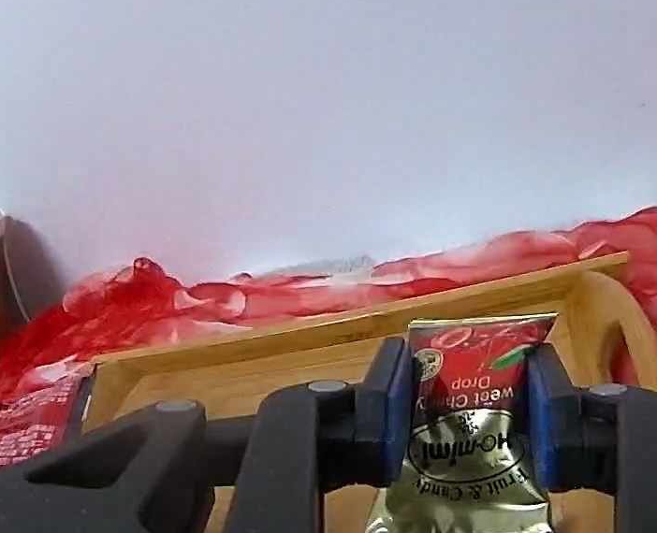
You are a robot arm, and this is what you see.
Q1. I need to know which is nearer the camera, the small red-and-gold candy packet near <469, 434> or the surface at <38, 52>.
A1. The small red-and-gold candy packet near <469, 434>, by the look of it.

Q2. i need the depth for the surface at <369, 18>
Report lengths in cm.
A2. Its depth is about 57.1 cm.

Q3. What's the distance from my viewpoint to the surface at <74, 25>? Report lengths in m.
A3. The camera is 0.660 m from the surface at <74, 25>.

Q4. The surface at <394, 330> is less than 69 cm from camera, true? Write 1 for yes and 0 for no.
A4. 1

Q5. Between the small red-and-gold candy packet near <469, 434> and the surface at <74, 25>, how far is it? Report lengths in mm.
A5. roughly 666 mm

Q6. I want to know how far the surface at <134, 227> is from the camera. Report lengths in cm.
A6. Looks like 74.4 cm.

